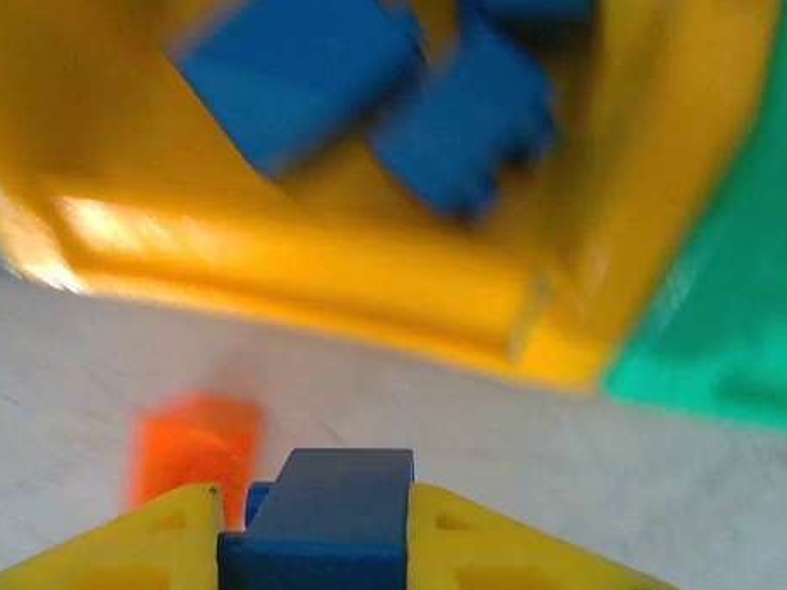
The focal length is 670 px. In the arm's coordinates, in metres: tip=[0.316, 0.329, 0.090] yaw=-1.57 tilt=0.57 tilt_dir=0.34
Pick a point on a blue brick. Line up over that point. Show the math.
Blue brick: at (327, 517)
Going straight down, the gripper lands at: (312, 525)
Error right in the image ≈ 0.005 m
Error up in the image ≈ 0.006 m
Image right, in the arm's axes = (cos(yaw), sin(yaw)) = (cos(-1.57), sin(-1.57)) = (0.001, -1.000)
Image up, in the arm's axes = (-sin(yaw), cos(yaw)) = (1.000, 0.001)
Move = error right · image right + error up · image up = 0.005 · (0.001, -1.000) + 0.006 · (1.000, 0.001) = (0.006, -0.005) m
Goal = tip + move = (0.316, 0.329) + (0.006, -0.005) = (0.322, 0.324) m
Distance to move = √(0.006² + (-0.005)²) = 0.008 m
Lined up already (within 0.02 m)? 0.008 < 0.02, so yes
